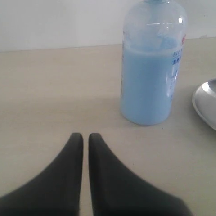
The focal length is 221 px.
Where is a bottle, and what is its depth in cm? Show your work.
Location: (151, 67)
Edges: (122, 59), (179, 65)
Size in the image = √((179 - 122)² + (65 - 59)²) = 57 px
Real size ≈ 7.9 cm
Depth = focal length × real size / size in the image = 221 × 7.9 / 57 = 30.6 cm
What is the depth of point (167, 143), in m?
0.333
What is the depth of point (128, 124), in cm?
37.5
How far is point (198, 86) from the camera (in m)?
0.452
